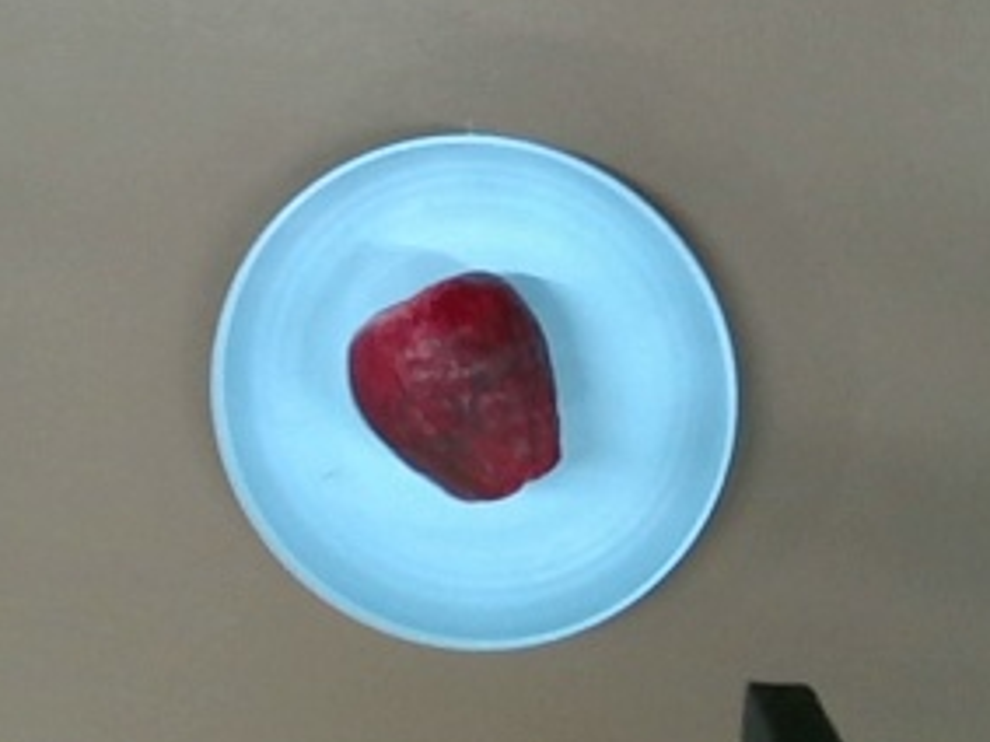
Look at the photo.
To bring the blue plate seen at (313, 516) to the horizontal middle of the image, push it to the right.
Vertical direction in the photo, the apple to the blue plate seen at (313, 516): down.
